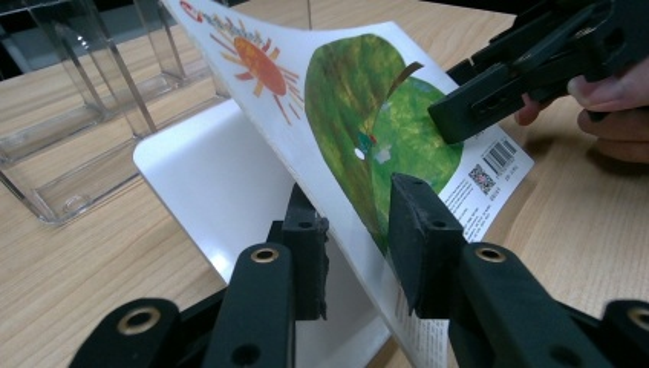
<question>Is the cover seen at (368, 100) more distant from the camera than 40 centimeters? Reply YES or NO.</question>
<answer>NO</answer>
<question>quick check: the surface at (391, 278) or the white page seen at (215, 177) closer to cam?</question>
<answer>The surface at (391, 278)</answer>
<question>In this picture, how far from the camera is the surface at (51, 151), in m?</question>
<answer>0.262 meters</answer>
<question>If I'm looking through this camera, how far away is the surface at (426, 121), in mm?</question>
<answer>178 millimeters</answer>
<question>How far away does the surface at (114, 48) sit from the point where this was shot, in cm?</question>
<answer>19.3 centimeters</answer>
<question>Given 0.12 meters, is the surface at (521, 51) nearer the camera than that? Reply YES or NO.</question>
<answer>NO</answer>
